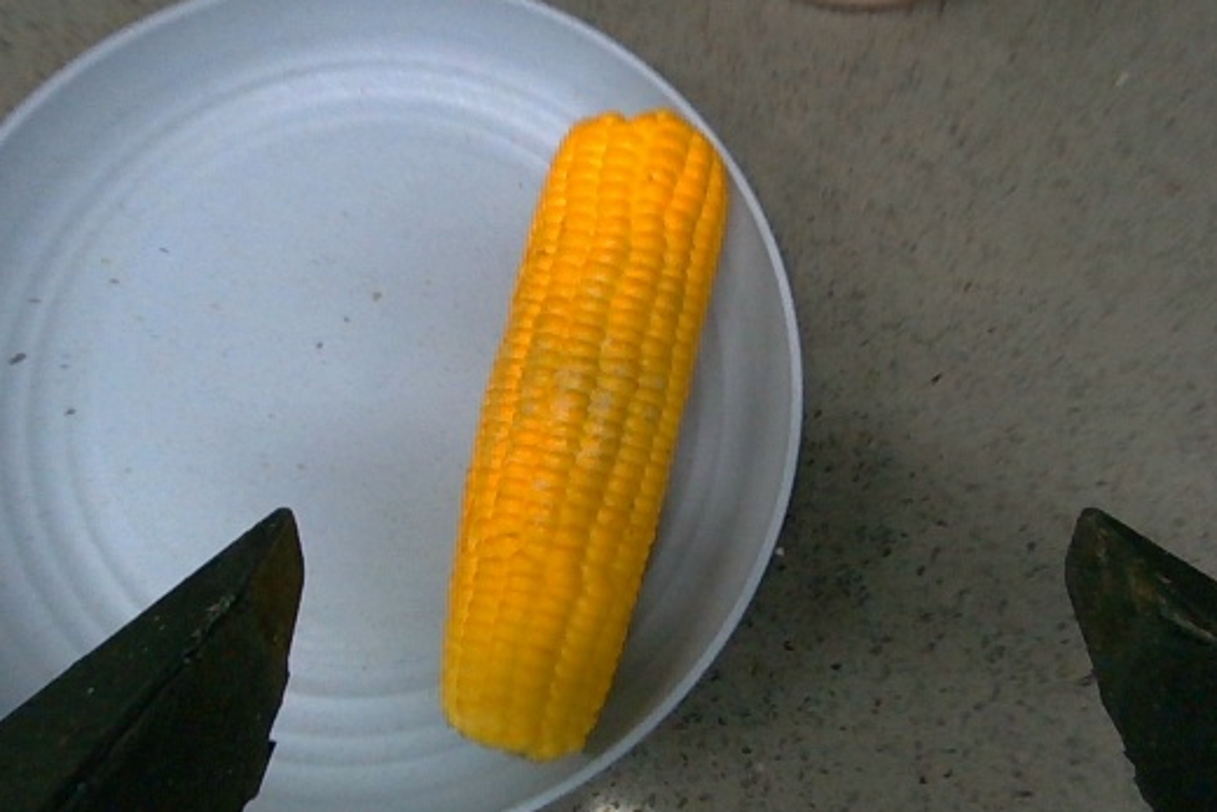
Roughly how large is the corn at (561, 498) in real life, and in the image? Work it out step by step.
Physical size ≈ 14.7 cm
Opposite edges: (503, 749), (652, 113)
Size in pixels = √((652 − 503)² + (749 − 113)²) = 653 px
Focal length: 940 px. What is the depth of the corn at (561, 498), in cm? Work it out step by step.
Depth = focal length × physical size / size in pixels = 940 × 14.7 / 653 = 21.2 cm
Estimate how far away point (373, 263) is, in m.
0.262
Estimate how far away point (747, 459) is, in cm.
23.8
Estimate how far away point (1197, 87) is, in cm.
30.6
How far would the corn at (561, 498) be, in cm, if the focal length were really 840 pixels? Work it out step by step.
Depth = focal length × physical size / size in pixels = 840 × 14.7 / 653 = 18.9 cm
